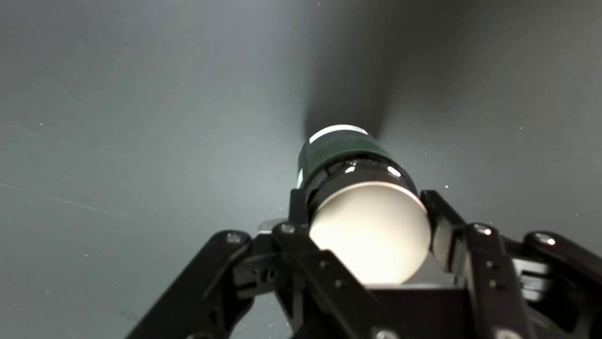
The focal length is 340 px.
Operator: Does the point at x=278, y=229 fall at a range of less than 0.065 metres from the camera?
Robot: No
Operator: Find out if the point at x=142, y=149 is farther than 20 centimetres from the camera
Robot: Yes
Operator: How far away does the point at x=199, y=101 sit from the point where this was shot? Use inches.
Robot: Roughly 11.3 inches
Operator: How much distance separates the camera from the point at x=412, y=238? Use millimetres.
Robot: Roughly 149 millimetres
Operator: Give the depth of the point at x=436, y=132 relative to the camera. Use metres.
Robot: Roughly 0.285 metres
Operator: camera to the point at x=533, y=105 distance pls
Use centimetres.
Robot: Roughly 27.5 centimetres
